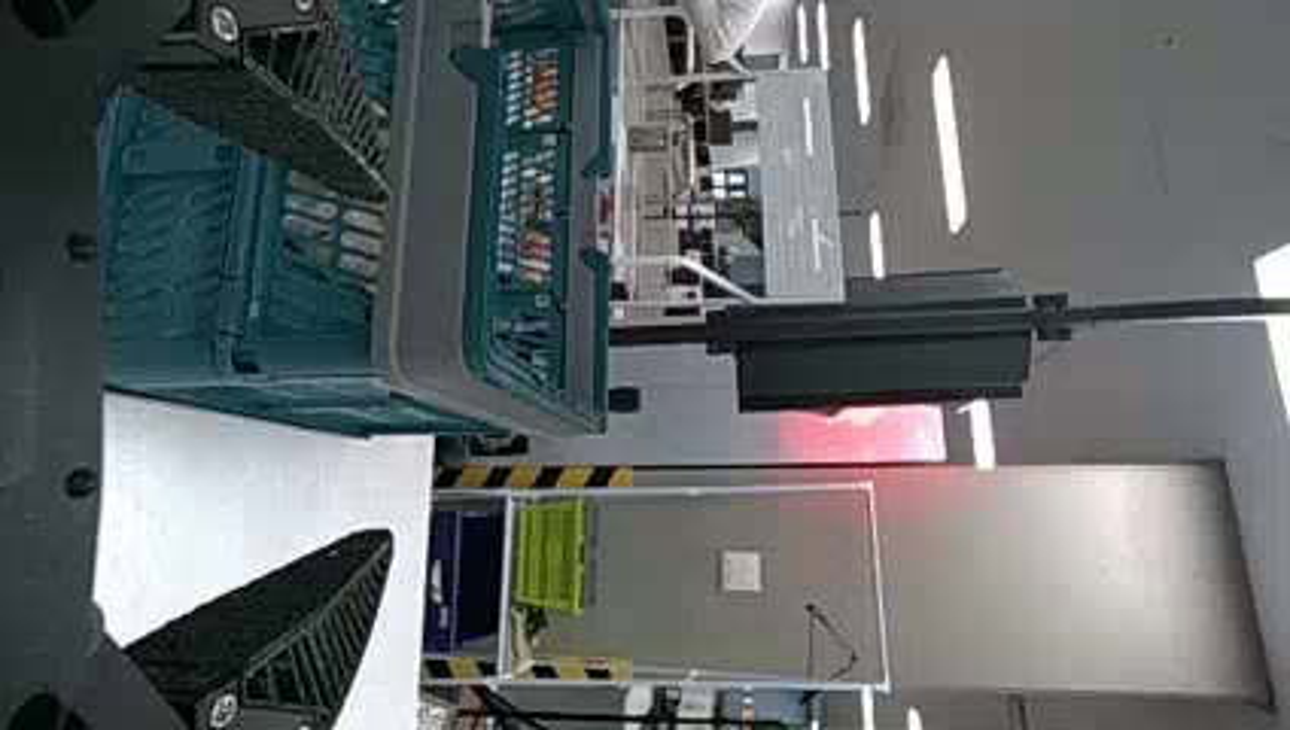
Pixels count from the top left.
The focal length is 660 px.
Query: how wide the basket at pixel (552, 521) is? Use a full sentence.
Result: For the basket at pixel (552, 521), the width is 20.5 centimetres.
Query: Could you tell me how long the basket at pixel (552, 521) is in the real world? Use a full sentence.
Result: From one end to the other, the basket at pixel (552, 521) is roughly 30.4 centimetres.
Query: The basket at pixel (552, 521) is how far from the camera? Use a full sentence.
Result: The distance between the lens and the basket at pixel (552, 521) is 202.6 centimetres.
